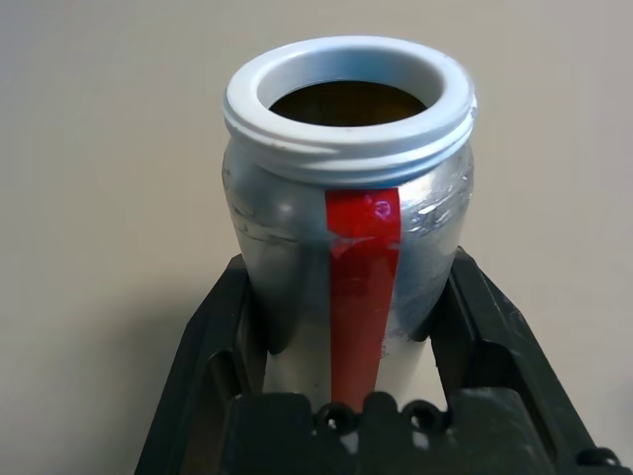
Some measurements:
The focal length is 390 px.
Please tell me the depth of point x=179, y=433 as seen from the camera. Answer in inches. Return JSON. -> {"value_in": 2.5}
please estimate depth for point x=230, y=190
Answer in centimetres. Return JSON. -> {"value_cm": 7.4}
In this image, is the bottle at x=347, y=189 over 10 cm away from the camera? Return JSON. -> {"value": false}
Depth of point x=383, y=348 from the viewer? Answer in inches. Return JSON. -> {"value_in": 3.5}
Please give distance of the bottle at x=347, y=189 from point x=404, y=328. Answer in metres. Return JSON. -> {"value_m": 0.038}
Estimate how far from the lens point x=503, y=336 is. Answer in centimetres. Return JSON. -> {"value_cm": 7.5}
